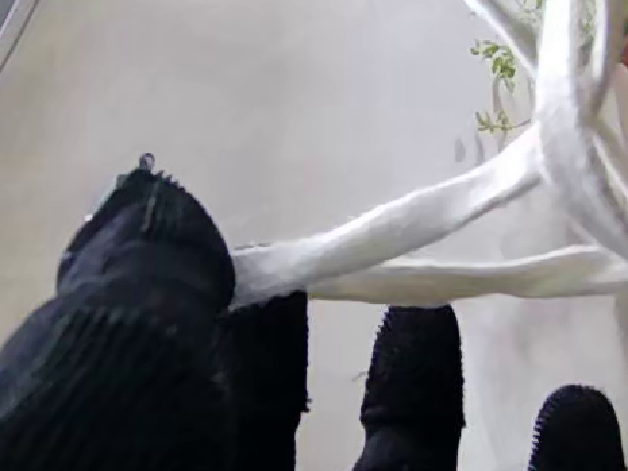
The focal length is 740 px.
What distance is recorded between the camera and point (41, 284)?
0.492 m

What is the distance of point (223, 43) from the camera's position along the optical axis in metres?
0.504

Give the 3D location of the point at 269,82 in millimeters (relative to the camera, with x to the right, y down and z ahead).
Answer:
(-30, -104, 503)

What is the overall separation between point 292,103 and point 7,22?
19.6cm

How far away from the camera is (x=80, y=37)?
50.4 centimetres

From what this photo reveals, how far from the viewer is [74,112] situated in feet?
1.642

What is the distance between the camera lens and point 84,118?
1.642 ft

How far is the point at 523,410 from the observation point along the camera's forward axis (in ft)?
1.571

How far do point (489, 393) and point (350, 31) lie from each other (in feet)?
0.864

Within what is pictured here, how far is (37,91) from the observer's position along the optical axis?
1.643 feet

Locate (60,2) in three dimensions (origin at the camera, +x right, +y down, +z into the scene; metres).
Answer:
(-0.171, -0.159, 0.505)

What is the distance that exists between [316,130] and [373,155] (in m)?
0.043

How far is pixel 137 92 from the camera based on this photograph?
19.75 inches

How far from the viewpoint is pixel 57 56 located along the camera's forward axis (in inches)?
19.79

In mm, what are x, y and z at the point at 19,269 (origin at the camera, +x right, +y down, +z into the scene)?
(-189, 21, 493)

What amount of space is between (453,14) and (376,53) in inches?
2.53

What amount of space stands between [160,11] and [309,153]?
0.462 feet
